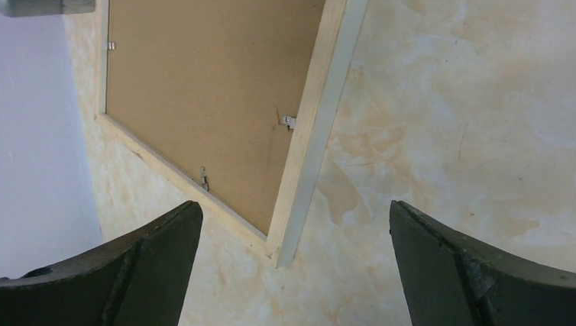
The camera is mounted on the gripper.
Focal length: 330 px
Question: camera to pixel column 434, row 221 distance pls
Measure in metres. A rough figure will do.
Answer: Pixel column 434, row 221 sits about 0.12 m away.

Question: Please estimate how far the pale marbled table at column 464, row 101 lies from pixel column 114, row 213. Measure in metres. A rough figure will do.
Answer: I get 0.48 m.

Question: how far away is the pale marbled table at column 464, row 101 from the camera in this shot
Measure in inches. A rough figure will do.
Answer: It's 6 in away.

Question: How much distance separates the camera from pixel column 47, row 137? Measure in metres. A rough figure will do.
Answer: It's 0.52 m away.

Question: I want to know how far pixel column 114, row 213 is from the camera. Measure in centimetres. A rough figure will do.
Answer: I'd estimate 48 cm.

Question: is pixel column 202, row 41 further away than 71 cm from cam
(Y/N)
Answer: N

